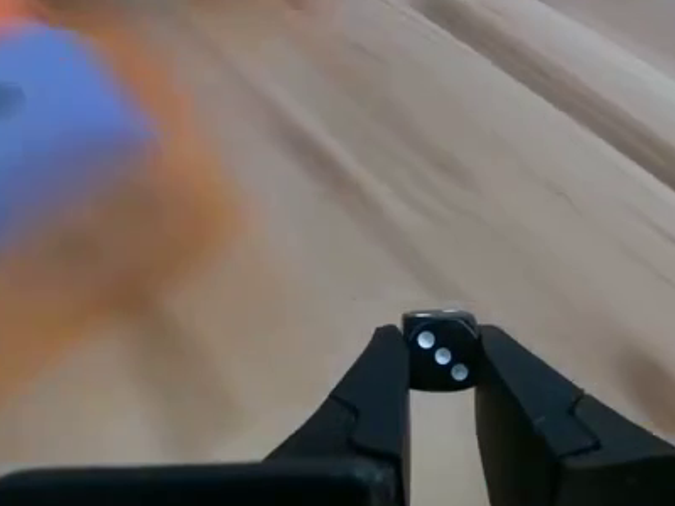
Depth estimate for pixel x=110, y=371, please.
[A] 110 mm
[B] 238 mm
=> [B]
Estimate depth: pixel x=110, y=140.
[A] 198 mm
[B] 341 mm
=> [A]
For this image, determine the depth of pixel x=606, y=245.
[A] 196 mm
[B] 92 mm
[C] 43 mm
=> [A]
Which is further into the scene, pixel x=540, y=250 or pixel x=137, y=292?
[A] pixel x=137, y=292
[B] pixel x=540, y=250
=> [A]
